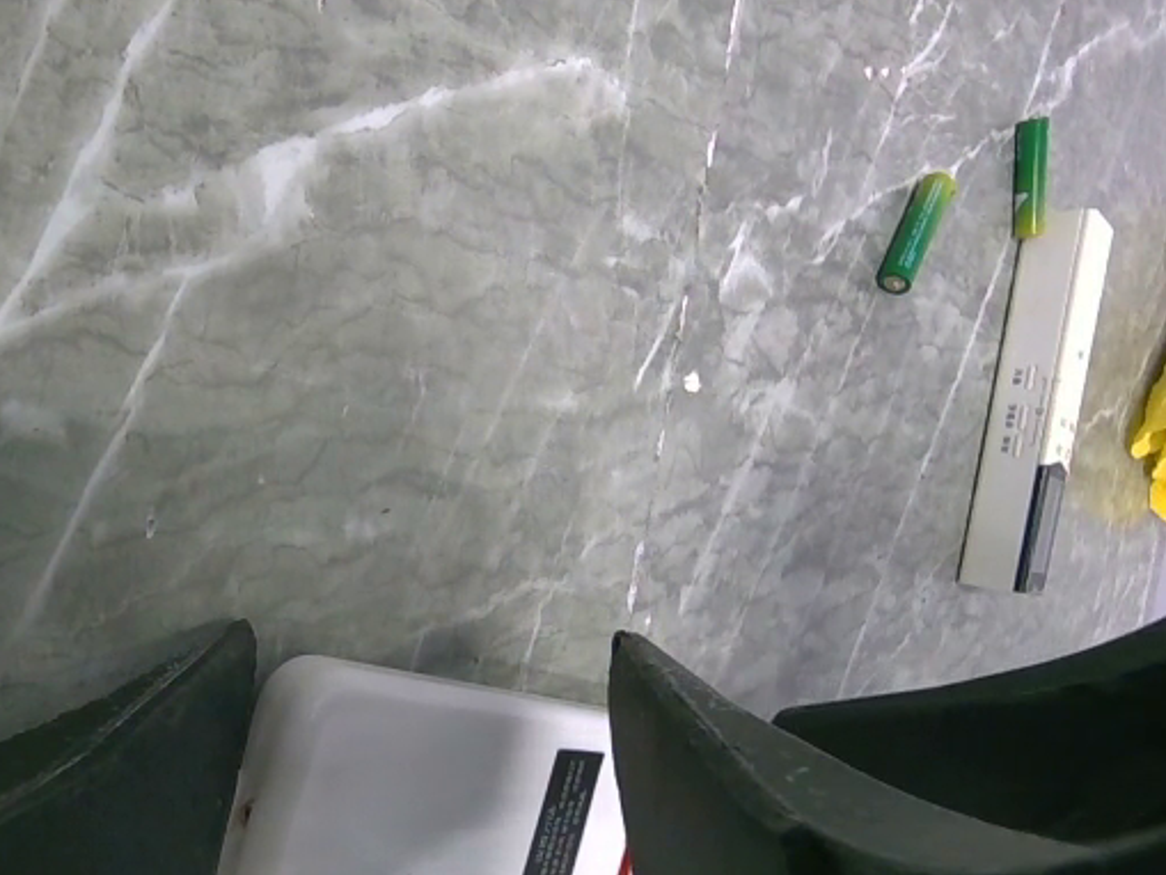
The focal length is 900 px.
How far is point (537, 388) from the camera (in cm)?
19.1
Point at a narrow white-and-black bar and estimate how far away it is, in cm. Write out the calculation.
Pixel: (1034, 399)
Edges: (1002, 589), (1071, 211)
Size in pixels = sqrt((1071 - 1002)^2 + (589 - 211)^2) = 384 px
Actual size: about 14.9 cm
Depth = focal length * actual size / size in pixels = 900 * 14.9 / 384 = 34.9 cm
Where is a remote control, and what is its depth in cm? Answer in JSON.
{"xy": [397, 834], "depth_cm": 15.8}
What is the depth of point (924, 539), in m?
0.337
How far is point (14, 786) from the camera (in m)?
0.082
